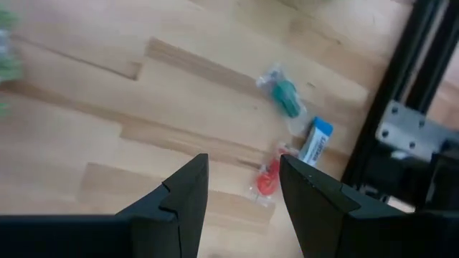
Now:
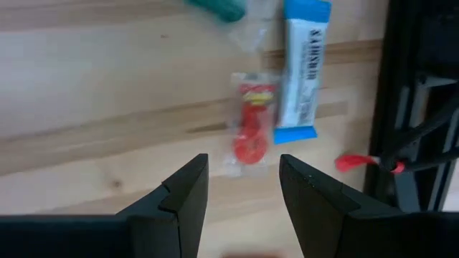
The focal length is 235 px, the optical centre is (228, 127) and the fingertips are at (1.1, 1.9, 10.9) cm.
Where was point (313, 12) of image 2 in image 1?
[325, 129]
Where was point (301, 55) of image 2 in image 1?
[314, 146]
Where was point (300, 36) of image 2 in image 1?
[317, 137]
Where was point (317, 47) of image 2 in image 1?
[322, 146]
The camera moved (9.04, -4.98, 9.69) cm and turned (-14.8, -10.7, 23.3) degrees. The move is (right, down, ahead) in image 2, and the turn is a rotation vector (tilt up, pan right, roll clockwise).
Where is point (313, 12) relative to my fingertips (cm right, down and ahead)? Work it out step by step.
In image 1: (325, 129)
Lens distortion: small
Without the rotation = (325, 129) rotated by (14.8, 10.7, -23.3) degrees = (366, 10)
Shift in x = 366 - 313 = 53 px
Pixels from centre = 366 - 228 = 138 px
Depth = (focal length * move right - pixels from centre * move ahead) / shift = (235 * 9.04 - 138 * 9.69) / 53 = (2124.4 - 1337.22) / 53 = 787.18 / 53 = 14.9 cm
Right of the camera = (x - centre x) * depth / focal length = (313 - 228) * 14.9 / 235 = 5.4 cm
Down from the camera = (y - centre y) * depth / focal length = (12 - 127) * 14.9 / 235 = -7.3 cm
From the fingertips = (right, down, depth) - fingertips = (5.4, -7.3, 14.9) - (1.1, 1.9, 10.9) = (4.3, -9.2, 4.0) cm
If I closed now, would that point be between the fingertips? no
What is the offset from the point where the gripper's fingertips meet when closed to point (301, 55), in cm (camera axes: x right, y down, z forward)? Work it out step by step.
In image 1: (314, 146)
Lens distortion: small
Without the rotation = (314, 146) rotated by (14.8, 10.7, -23.3) degrees = (359, 35)
Shift in x = 359 - 301 = 58 px
Pixels from centre = 359 - 228 = 131 px
Depth = (focal length * move right - pixels from centre * move ahead) / shift = (235 * 9.04 - 131 * 9.69) / 58 = (2124.4 - 1269.39) / 58 = 855.01 / 58 = 14.7 cm
Right of the camera = (x - centre x) * depth / focal length = (301 - 228) * 14.7 / 235 = 4.6 cm
Down from the camera = (y - centre y) * depth / focal length = (55 - 127) * 14.7 / 235 = -4.5 cm
From the fingertips = (right, down, depth) - fingertips = (4.6, -4.5, 14.7) - (1.1, 1.9, 10.9) = (3.5, -6.4, 3.8) cm
If I closed now, would that point be between the fingertips? no
